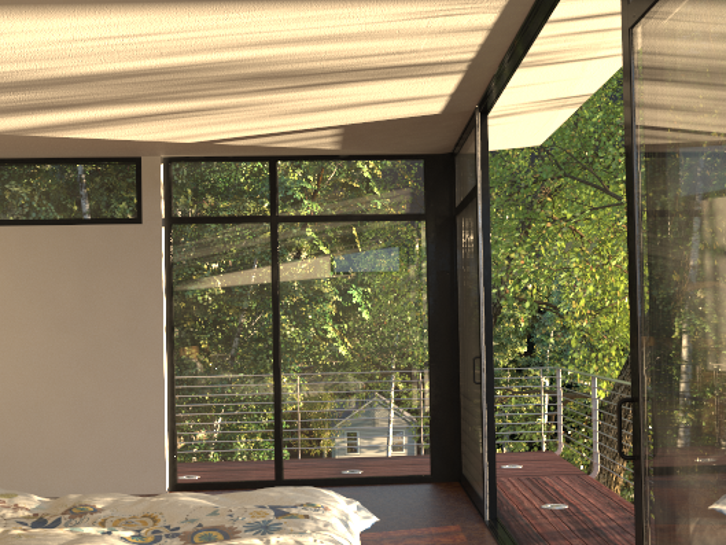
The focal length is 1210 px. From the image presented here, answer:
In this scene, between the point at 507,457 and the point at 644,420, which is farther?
the point at 507,457

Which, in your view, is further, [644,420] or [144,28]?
[144,28]

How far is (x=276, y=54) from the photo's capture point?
16.5 ft

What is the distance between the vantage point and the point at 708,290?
99.2 inches

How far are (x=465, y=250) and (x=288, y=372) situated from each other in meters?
1.81

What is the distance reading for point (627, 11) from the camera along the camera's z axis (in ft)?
10.5

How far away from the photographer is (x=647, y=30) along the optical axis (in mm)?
3023

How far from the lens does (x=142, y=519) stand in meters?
4.10

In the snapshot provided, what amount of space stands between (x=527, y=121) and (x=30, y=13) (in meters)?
4.92

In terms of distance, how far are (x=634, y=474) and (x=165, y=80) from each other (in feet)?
9.32

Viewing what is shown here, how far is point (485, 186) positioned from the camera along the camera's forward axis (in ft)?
24.3

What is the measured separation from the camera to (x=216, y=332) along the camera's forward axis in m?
9.17

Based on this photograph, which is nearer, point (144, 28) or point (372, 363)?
point (144, 28)

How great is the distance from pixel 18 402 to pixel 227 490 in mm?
1630

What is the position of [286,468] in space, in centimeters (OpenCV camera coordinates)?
(-57, 147, 912)

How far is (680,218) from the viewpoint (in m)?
2.74

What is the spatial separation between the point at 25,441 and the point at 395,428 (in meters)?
2.69

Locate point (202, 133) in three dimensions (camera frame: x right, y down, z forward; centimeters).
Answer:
(-85, -74, 662)

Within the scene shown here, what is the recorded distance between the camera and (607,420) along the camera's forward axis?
12059 millimetres

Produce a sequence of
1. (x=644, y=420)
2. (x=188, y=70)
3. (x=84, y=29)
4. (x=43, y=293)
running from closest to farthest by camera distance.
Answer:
(x=644, y=420) → (x=84, y=29) → (x=188, y=70) → (x=43, y=293)

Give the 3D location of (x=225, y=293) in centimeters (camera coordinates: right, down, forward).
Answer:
(-102, 16, 918)

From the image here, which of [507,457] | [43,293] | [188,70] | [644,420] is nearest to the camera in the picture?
[644,420]

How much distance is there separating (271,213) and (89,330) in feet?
5.15
